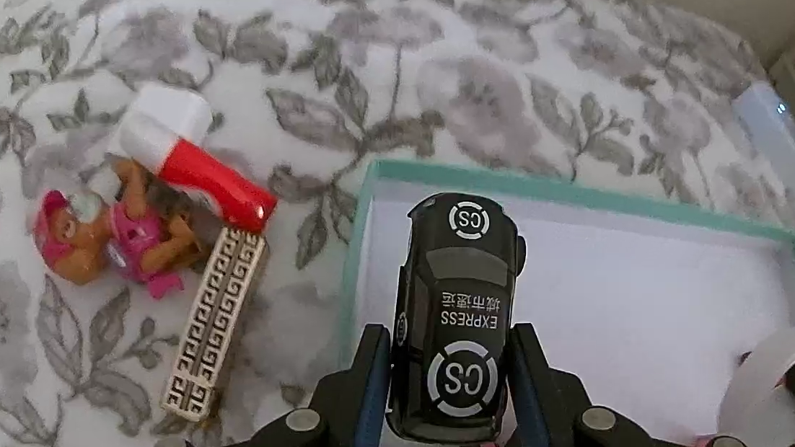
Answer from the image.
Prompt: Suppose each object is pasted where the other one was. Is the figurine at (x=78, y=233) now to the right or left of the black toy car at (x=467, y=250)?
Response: Right

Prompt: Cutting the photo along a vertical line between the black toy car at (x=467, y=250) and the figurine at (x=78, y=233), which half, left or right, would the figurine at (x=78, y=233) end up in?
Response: Left

